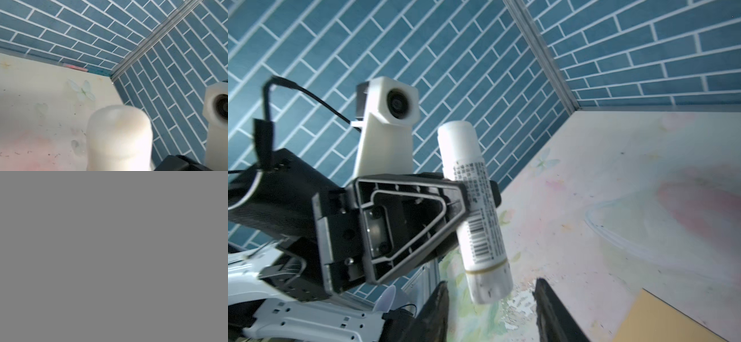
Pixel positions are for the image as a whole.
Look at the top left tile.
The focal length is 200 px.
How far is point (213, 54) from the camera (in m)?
0.71
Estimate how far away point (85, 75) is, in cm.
73.8
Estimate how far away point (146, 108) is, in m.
0.83
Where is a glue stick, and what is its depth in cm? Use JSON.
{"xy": [118, 151], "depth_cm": 6.3}
